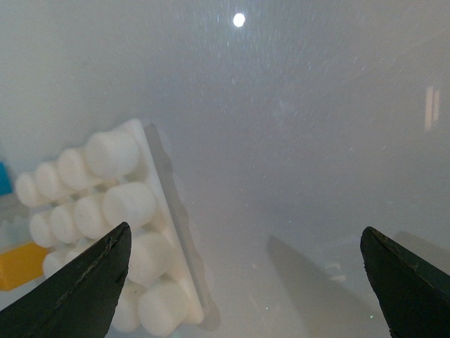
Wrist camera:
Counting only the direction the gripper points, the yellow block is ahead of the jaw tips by 3.1 in.
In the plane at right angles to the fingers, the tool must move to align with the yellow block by 6.8 in to the left and 4.1 in down.
